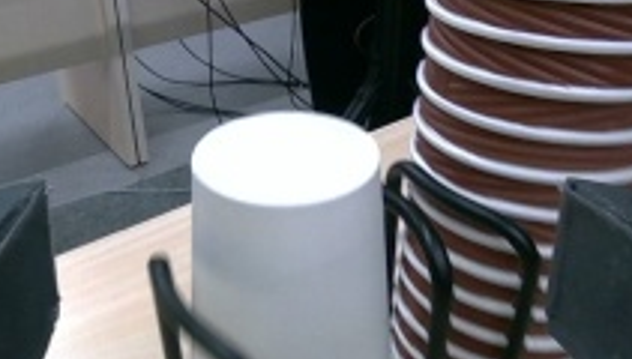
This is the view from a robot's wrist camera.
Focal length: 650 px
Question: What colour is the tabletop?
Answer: Light wood, pale beige

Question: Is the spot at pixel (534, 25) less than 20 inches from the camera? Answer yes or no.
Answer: Yes.

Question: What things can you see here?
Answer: Paper cups, black wire holders, a wooden table, cables, dark gripper fingers

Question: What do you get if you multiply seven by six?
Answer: Seven times six is forty-two.

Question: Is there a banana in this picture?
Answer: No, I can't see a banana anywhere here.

